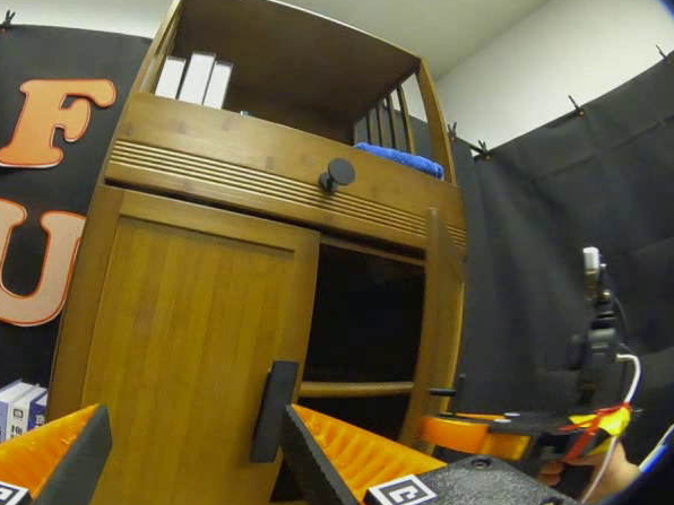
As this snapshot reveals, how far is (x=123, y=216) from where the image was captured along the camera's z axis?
0.332 meters

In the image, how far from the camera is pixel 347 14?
1908 mm

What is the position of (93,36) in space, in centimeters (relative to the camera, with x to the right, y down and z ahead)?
(-65.7, -75.9, 71.8)

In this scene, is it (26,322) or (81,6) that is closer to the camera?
(26,322)

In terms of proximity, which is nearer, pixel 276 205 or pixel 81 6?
pixel 276 205

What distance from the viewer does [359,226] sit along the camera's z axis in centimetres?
48.5

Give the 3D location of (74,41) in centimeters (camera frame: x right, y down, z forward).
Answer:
(-70.1, -73.1, 68.0)

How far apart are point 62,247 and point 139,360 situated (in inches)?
19.30

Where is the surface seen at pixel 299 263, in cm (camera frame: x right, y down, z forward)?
(-4.6, 1.6, 43.9)

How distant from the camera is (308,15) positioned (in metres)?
0.670

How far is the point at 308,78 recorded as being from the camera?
855 millimetres

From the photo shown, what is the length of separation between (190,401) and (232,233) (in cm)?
22.4

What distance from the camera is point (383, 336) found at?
700 mm

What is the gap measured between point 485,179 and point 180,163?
1.379m

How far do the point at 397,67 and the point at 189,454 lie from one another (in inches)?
39.16

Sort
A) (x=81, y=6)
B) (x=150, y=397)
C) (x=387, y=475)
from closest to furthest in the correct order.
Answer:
1. (x=387, y=475)
2. (x=150, y=397)
3. (x=81, y=6)

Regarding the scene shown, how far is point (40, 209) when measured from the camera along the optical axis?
0.578 meters

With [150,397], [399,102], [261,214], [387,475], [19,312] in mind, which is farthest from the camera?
[399,102]

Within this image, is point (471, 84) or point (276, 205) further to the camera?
point (471, 84)

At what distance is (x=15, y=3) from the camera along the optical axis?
0.887m

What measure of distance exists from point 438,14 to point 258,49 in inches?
73.36

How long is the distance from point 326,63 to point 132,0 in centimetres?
150.3

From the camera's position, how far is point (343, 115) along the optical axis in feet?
3.260
